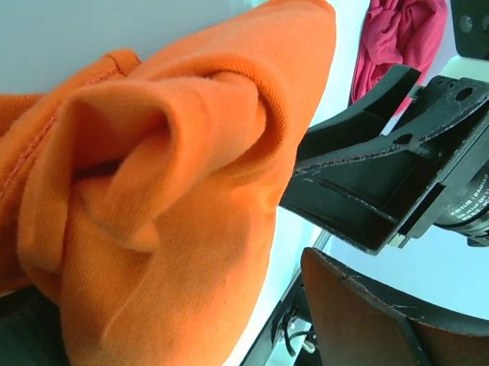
### Is the orange cloth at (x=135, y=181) located at the right of the gripper, in this picture? Write 1 for yes and 0 for no.
0

### Depth to the orange cloth, please. (Unit: millimeters)
68mm

